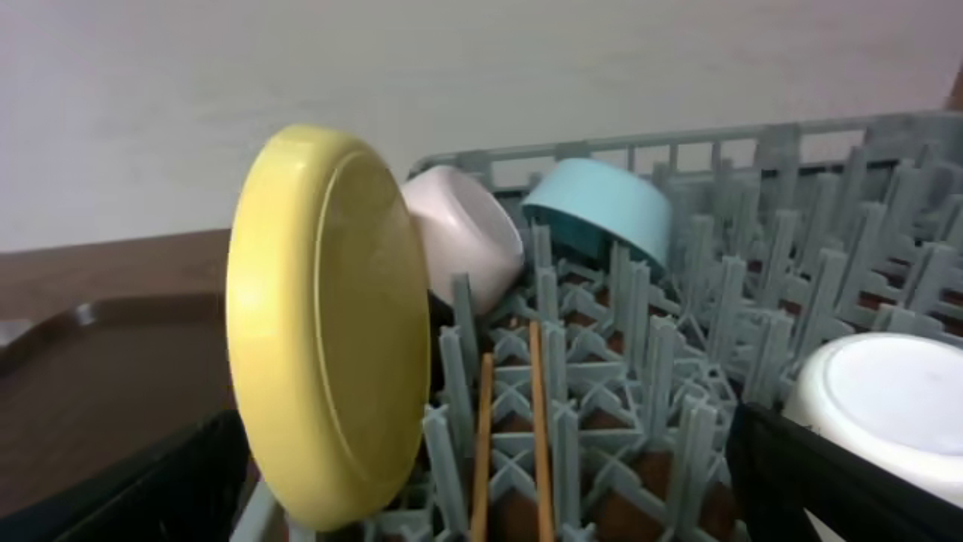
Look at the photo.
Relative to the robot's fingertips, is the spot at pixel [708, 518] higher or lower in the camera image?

lower

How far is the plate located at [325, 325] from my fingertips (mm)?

90

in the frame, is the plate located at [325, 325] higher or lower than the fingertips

higher

